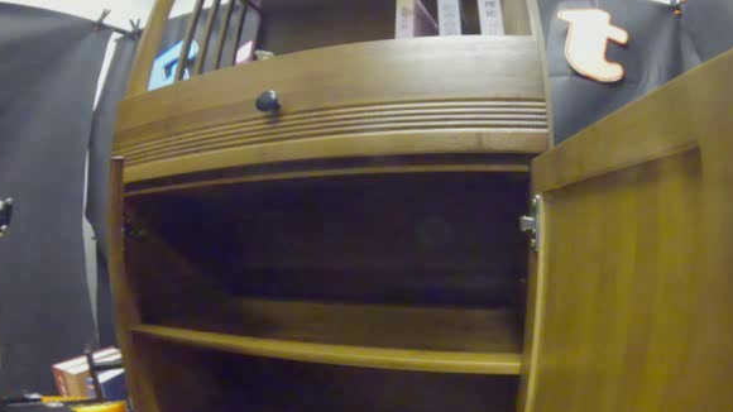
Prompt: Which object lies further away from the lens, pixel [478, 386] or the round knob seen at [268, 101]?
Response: Looks like pixel [478, 386].

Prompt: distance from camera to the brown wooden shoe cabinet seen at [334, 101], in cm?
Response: Looks like 40.8 cm.

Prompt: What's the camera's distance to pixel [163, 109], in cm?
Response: Somewhere near 48.2 cm.

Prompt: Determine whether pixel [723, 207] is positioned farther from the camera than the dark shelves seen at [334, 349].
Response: No

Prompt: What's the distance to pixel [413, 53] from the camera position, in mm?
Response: Maybe 395 mm.

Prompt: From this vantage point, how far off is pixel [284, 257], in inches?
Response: About 29.5 in from the camera.

